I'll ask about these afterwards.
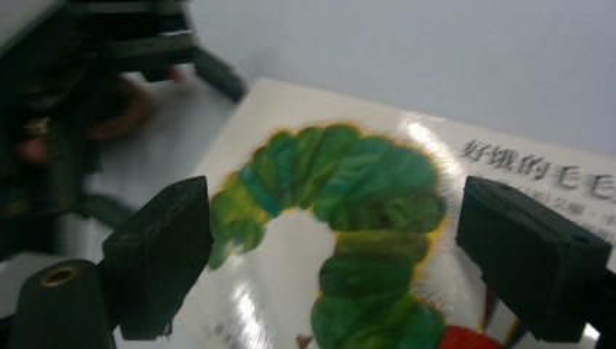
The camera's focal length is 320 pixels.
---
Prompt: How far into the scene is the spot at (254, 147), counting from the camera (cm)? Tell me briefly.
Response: Approximately 16.4 centimeters.

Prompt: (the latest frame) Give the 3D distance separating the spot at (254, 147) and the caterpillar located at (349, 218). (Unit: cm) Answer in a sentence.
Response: I'd say 6.6 centimeters.

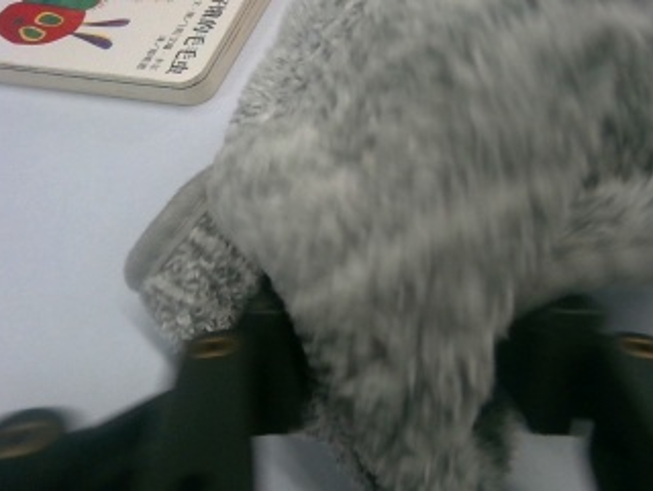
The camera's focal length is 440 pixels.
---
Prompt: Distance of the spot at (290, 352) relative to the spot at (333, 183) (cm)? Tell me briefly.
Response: 3.0 centimeters

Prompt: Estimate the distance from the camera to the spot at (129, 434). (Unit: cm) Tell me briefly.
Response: Looks like 6.4 centimeters.

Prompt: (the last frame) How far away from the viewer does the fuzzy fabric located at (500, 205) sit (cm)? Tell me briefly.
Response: 6.9 centimeters or so.

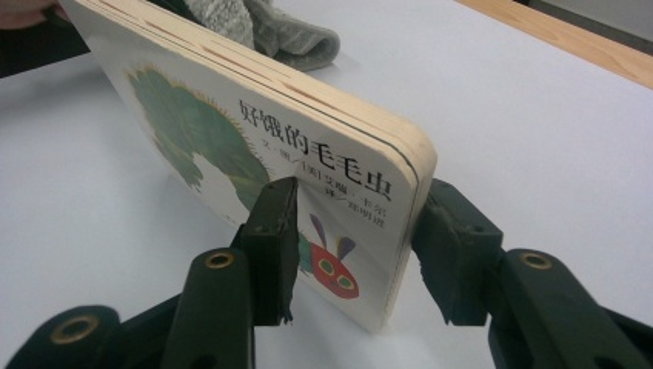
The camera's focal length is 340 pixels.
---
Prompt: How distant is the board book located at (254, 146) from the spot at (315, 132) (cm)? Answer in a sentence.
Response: That's roughly 2.9 centimeters.

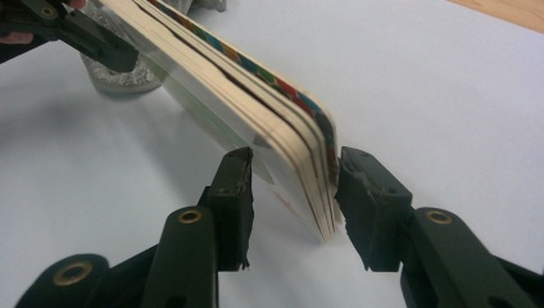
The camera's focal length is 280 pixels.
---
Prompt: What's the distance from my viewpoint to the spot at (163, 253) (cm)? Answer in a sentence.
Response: It's about 6.1 centimeters away.

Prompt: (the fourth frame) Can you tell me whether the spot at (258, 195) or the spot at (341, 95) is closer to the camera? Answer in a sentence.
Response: That's the spot at (258, 195).

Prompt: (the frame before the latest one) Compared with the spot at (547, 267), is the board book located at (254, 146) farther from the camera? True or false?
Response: True.

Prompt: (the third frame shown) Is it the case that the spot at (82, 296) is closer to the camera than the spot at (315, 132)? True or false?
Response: False.

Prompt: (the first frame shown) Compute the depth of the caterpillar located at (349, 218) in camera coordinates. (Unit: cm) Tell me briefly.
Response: Close to 12.5 centimeters.

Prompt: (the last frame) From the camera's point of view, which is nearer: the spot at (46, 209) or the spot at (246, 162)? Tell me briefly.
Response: Going with the spot at (246, 162).

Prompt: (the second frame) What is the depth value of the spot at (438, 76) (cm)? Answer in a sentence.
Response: Its depth is about 7.0 centimeters.

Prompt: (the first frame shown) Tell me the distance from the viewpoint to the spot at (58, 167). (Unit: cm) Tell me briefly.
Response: Depth: 16.8 centimeters.

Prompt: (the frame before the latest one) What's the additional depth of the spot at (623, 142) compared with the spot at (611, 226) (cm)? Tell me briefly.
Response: Looks like 4.0 centimeters.

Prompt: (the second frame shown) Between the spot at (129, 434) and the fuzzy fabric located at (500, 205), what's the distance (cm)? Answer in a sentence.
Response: It's about 6.5 centimeters.

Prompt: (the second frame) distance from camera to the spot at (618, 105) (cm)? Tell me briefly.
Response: Approximately 6.9 centimeters.

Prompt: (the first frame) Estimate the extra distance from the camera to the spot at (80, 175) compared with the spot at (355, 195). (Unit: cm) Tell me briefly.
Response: Around 4.3 centimeters deeper.

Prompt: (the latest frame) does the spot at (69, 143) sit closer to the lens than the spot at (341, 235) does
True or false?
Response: False.

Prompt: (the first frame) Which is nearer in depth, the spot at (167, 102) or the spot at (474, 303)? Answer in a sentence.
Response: The nearer one is the spot at (474, 303).

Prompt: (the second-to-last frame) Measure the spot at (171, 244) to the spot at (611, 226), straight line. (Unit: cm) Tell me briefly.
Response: 26.4 centimeters or so.

